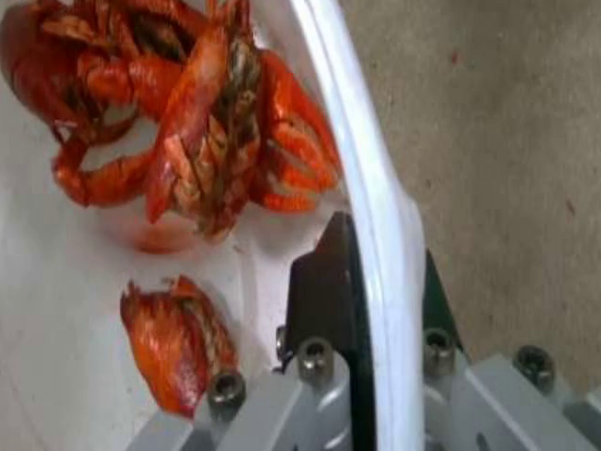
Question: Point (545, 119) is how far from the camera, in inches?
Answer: 24.5 inches

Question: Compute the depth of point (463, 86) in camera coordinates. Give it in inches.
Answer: 25.8 inches

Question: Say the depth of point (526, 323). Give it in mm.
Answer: 669 millimetres

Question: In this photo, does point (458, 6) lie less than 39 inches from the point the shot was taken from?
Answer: yes

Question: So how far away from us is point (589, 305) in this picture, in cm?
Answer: 63.2 centimetres

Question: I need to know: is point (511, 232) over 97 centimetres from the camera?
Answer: no

